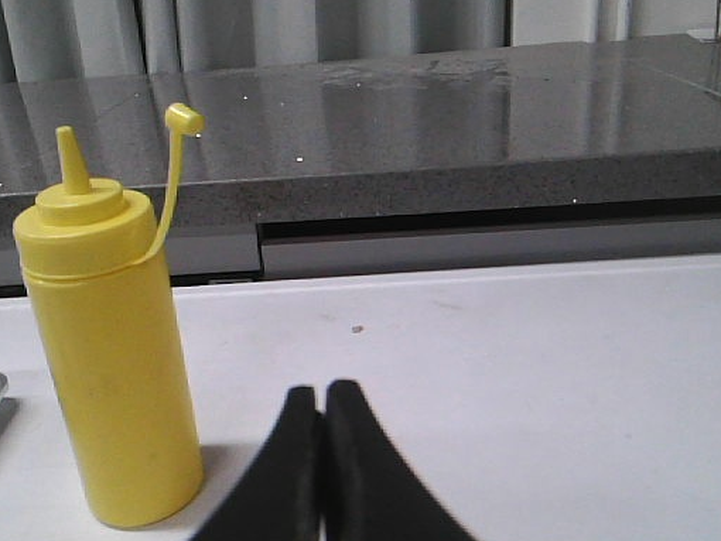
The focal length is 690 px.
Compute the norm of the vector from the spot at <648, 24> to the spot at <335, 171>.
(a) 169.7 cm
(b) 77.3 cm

(b)

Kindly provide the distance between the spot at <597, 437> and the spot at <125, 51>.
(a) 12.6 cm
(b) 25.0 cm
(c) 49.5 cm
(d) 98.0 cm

(d)

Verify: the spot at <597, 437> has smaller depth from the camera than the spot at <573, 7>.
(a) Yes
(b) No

(a)

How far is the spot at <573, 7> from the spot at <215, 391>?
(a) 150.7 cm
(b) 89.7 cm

(b)

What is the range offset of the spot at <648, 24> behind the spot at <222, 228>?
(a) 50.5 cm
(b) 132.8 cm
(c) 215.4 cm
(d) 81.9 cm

(a)

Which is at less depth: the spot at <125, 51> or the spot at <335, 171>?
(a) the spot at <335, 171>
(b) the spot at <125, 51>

(a)

